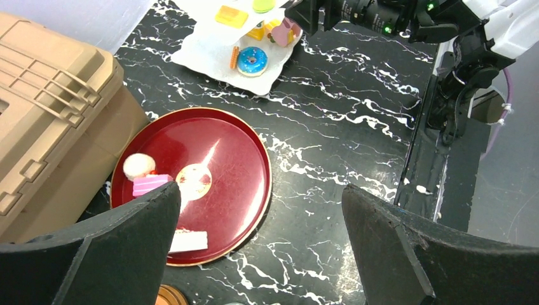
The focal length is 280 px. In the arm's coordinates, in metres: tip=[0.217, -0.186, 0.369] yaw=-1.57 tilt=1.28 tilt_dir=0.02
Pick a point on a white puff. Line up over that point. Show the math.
White puff: at (139, 164)
Where the gripper would land: (271, 246)
Error right in the image ≈ -0.248 m
Error up in the image ≈ 0.143 m
Image right, in the arm's axes = (cos(yaw), sin(yaw)) = (cos(-1.57), sin(-1.57)) = (0.001, -1.000)
Image up, in the arm's axes = (-sin(yaw), cos(yaw)) = (1.000, 0.001)
Move = error right × image right + error up × image up = -0.248 × (0.001, -1.000) + 0.143 × (1.000, 0.001) = (0.143, 0.248) m
Target = tip + move = (0.217, -0.186) + (0.143, 0.248) = (0.360, 0.062) m
Length of the move = √(0.143² + 0.248²) = 0.286 m
Lined up before moving (within 0.02 m)? 0.286 ≥ 0.02, so no
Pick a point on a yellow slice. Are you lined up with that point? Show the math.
Yellow slice: at (231, 16)
Where the gripper would land: (271, 246)
Error right in the image ≈ -0.069 m
Error up in the image ≈ 0.387 m
Image right, in the arm's axes = (cos(yaw), sin(yaw)) = (cos(-1.57), sin(-1.57)) = (0.001, -1.000)
Image up, in the arm's axes = (-sin(yaw), cos(yaw)) = (1.000, 0.001)
Move = error right × image right + error up × image up = -0.069 × (0.001, -1.000) + 0.387 × (1.000, 0.001) = (0.387, 0.069) m
Target = tip + move = (0.217, -0.186) + (0.387, 0.069) = (0.604, -0.117) m
Length of the move = √(0.387² + 0.069²) = 0.393 m
Lined up (within 0.02 m)? 0.393 ≥ 0.02, so no
